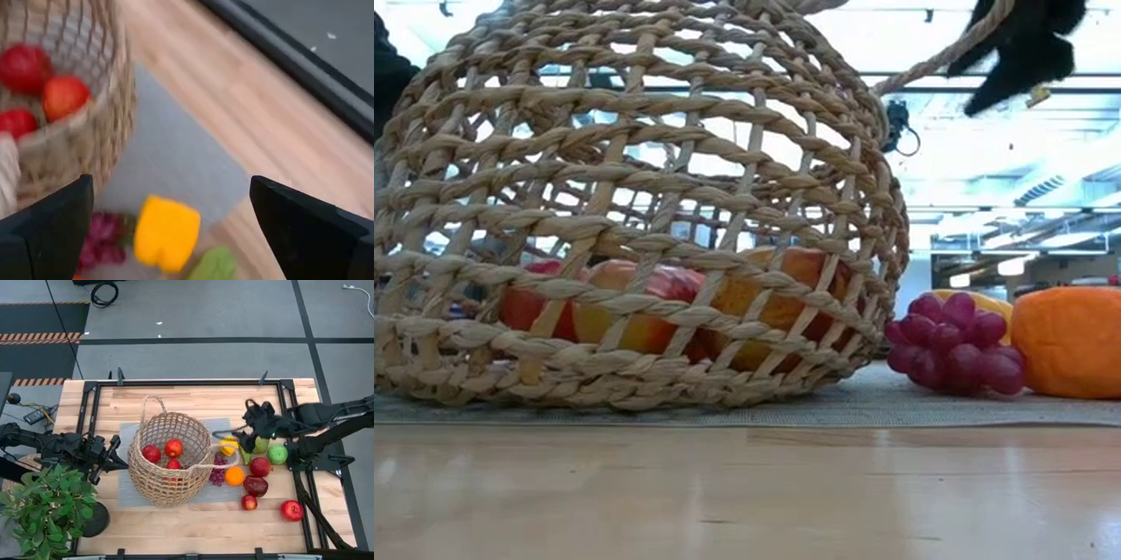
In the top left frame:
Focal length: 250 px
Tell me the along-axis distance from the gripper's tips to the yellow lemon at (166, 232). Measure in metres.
0.117

